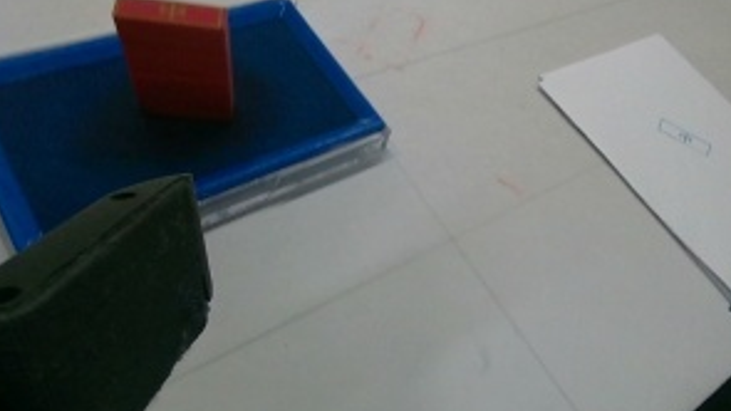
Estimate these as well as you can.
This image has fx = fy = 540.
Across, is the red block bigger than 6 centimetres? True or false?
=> false
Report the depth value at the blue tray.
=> 21.9 centimetres
